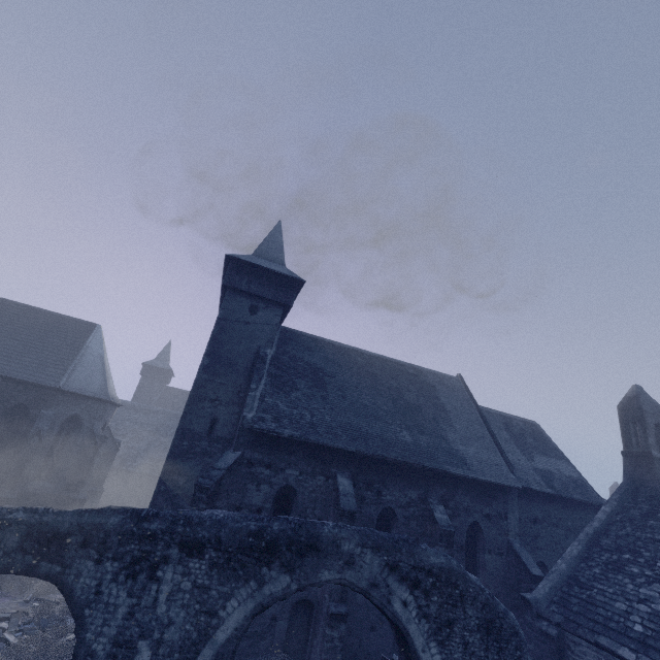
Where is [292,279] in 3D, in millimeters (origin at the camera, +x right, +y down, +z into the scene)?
(-2078, -2761, 18219)

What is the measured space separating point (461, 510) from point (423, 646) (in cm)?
715

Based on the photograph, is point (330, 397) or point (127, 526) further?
point (330, 397)

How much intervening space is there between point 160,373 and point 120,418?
14778mm

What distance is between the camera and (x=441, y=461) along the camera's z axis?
15.0 m

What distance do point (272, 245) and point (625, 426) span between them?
21161 millimetres

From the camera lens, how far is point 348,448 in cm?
1326

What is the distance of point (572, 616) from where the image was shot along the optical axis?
11594 millimetres

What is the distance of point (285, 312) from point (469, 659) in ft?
49.8

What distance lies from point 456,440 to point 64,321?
2512cm

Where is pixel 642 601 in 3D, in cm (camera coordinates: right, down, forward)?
(1027, 892, 1083)

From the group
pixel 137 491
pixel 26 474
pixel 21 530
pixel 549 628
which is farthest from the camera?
pixel 137 491

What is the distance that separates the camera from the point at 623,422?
16.7 meters

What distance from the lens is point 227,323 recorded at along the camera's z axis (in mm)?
16500

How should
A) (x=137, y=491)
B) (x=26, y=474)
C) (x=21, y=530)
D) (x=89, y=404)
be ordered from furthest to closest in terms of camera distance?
(x=137, y=491)
(x=89, y=404)
(x=26, y=474)
(x=21, y=530)

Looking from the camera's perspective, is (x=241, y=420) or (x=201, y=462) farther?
(x=201, y=462)

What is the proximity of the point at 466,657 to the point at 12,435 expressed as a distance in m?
22.1

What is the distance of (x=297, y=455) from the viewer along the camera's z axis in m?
13.1

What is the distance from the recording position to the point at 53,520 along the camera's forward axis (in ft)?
24.4

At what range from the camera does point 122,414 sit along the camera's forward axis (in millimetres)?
35281

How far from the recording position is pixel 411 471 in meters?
14.5

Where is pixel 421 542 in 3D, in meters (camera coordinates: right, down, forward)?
(3.76, 8.77, 13.59)

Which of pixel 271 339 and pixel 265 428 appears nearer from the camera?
pixel 265 428
